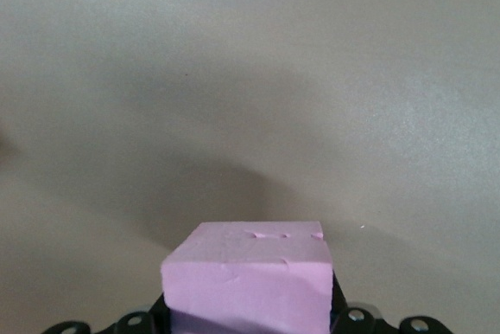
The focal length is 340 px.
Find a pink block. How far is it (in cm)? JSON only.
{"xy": [248, 285], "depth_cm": 12.0}
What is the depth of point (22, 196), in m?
0.254
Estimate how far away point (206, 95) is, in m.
0.227
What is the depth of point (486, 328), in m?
0.233
